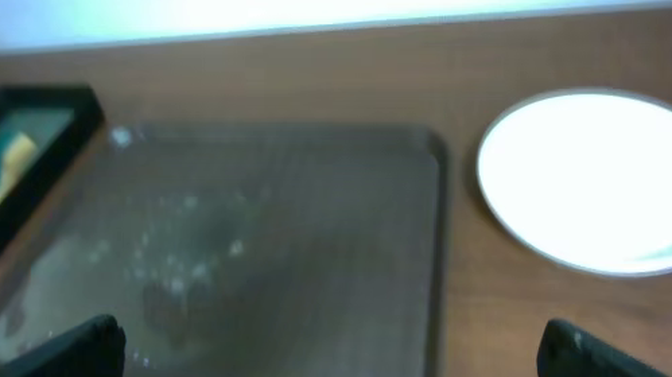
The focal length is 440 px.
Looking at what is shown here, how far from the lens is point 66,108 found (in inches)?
23.00

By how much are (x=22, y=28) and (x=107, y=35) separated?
0.513 ft

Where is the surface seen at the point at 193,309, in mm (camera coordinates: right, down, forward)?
(-120, 102, 368)

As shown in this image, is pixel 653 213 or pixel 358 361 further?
pixel 653 213

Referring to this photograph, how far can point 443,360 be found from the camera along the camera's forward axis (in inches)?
12.24

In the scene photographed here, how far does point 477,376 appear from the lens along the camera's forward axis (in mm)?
301

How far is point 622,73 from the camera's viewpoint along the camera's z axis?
47.4cm

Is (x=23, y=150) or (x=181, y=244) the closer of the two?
(x=181, y=244)

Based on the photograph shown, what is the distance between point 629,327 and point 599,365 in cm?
28.8

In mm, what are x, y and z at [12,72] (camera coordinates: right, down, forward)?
(-540, -195, 710)

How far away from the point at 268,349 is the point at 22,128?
0.501 m

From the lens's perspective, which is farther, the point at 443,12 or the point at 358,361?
the point at 443,12

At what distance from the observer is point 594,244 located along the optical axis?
344mm

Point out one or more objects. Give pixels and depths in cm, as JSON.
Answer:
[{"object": "tray", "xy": [333, 369], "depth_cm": 31.8}]

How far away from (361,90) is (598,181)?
10.59 inches

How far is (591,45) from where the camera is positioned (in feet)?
1.682

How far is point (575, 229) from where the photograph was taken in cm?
35.6

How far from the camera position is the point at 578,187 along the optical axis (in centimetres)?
38.0
